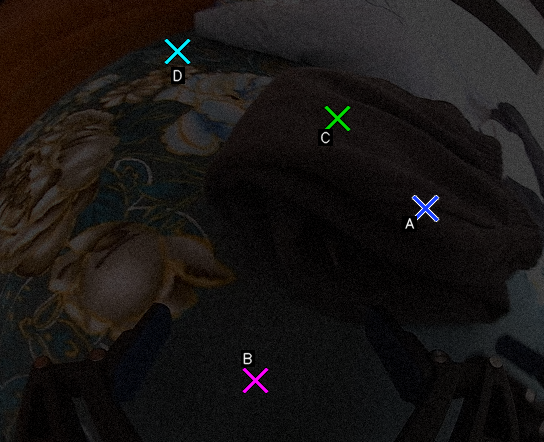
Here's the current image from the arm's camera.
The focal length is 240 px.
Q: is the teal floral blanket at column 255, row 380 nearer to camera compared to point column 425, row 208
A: No
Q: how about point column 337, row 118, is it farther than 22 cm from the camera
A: No
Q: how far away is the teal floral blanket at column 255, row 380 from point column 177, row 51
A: My estimate is 53.4 cm.
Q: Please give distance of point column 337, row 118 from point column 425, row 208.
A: They're about 5.3 cm apart.
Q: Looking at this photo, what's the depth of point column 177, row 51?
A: Looks like 35.9 cm.
